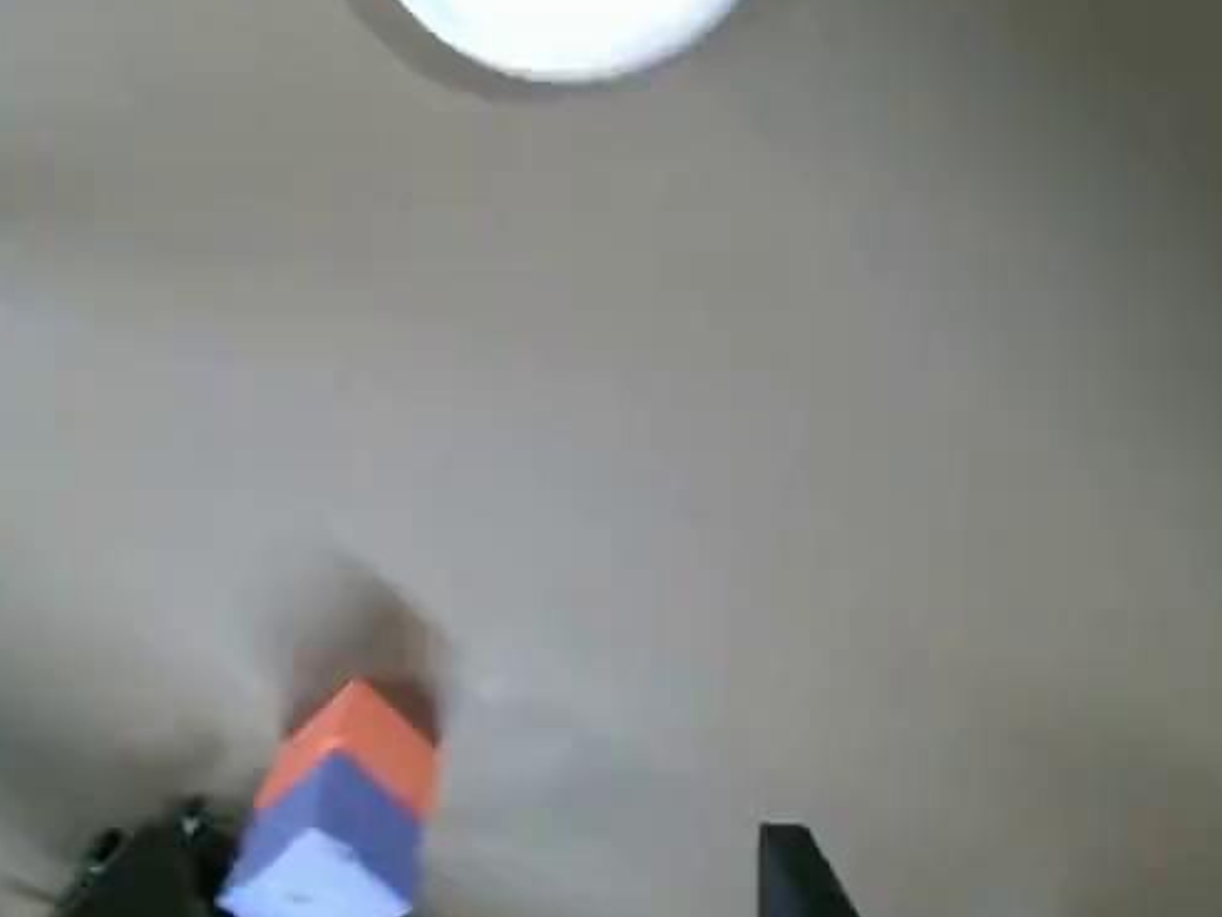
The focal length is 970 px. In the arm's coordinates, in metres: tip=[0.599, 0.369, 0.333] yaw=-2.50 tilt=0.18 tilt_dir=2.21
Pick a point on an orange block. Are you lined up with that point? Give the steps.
Orange block: at (358, 724)
Spot straight below the gripper: (519, 408)
Error right in the picture ~ -0.082 m
Error up in the picture ~ -0.153 m
Picture right, in the arm's axes = (cos(yaw), sin(yaw)) = (cos(-2.50), sin(-2.50)) = (-0.801, -0.598)
Picture up, in the arm's axes = (-sin(yaw), cos(yaw)) = (0.598, -0.801)
Move = error right * picture right + error up * picture up = -0.082 * (-0.801, -0.598) + (-0.153) * (0.598, -0.801) = (-0.026, 0.172) m
Target = tip + move = (0.599, 0.369) + (-0.026, 0.172) = (0.573, 0.541) m
Length of the move = sqrt((-0.026)**2 + 0.172**2) = 0.174 m
Lined up (within 0.02 m)? 0.174 >= 0.02, so no
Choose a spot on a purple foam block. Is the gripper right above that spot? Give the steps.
Purple foam block: at (324, 873)
Spot straight below the gripper: (519, 408)
Error right in the picture ~ -0.083 m
Error up in the picture ~ -0.176 m
Picture right, in the arm's axes = (cos(yaw), sin(yaw)) = (cos(-2.50), sin(-2.50)) = (-0.801, -0.598)
Picture up, in the arm's axes = (-sin(yaw), cos(yaw)) = (0.598, -0.801)
Move = error right * picture right + error up * picture up = -0.083 * (-0.801, -0.598) + (-0.176) * (0.598, -0.801) = (-0.039, 0.191) m
Target = tip + move = (0.599, 0.369) + (-0.039, 0.191) = (0.560, 0.560) m
Length of the move = sqrt((-0.039)**2 + 0.191**2) = 0.195 m
Lined up (within 0.02 m)? 0.195 >= 0.02, so no
